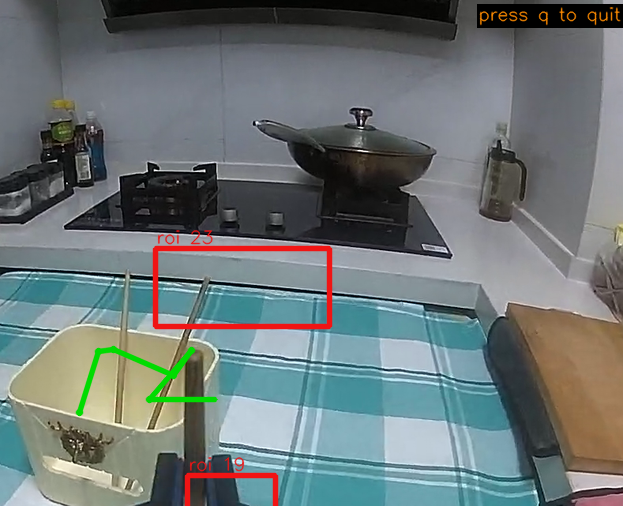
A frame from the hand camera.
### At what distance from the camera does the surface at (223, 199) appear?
1.094 m

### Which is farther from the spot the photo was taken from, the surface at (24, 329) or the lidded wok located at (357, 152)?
the lidded wok located at (357, 152)

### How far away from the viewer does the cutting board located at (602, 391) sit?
0.476 m

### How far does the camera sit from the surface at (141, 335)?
0.425 m

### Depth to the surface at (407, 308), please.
0.785 m

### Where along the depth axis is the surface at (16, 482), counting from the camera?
0.367 m

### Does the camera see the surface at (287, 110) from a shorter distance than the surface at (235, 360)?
no

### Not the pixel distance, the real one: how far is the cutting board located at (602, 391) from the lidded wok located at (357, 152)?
0.588 m

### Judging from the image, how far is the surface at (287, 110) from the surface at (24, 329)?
0.891 m

